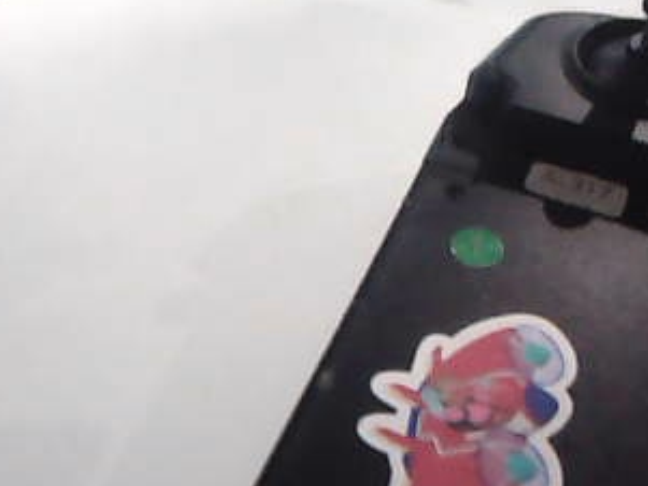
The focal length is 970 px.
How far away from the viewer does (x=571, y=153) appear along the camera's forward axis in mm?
209

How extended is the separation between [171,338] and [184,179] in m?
0.048

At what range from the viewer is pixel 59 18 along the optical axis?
272 mm

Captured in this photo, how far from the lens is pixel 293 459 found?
15.4 centimetres

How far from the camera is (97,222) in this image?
0.734 ft

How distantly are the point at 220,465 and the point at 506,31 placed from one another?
0.173m

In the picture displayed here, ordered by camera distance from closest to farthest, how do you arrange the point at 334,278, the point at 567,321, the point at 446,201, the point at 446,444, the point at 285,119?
the point at 446,444
the point at 567,321
the point at 446,201
the point at 334,278
the point at 285,119

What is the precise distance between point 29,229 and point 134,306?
0.107 feet

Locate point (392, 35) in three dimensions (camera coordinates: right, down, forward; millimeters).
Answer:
(20, -61, 290)

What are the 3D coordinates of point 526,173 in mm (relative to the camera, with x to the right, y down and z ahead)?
(43, -15, 210)

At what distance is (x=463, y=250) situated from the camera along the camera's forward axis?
0.192 m

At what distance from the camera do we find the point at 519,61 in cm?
21.9

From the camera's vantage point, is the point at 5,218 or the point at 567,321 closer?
the point at 567,321

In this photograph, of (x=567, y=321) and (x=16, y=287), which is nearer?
(x=567, y=321)

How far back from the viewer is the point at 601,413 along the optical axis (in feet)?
0.549

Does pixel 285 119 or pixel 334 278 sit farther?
pixel 285 119

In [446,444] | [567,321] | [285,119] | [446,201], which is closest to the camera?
[446,444]

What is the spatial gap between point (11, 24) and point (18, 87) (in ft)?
0.088

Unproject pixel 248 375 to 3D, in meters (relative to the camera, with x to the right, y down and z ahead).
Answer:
(-0.016, 0.028, 0.202)

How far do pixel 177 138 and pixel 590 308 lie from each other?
0.114m

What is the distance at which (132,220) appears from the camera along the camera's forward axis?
226 millimetres

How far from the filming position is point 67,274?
0.696ft

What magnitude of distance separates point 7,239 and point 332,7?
5.07 inches
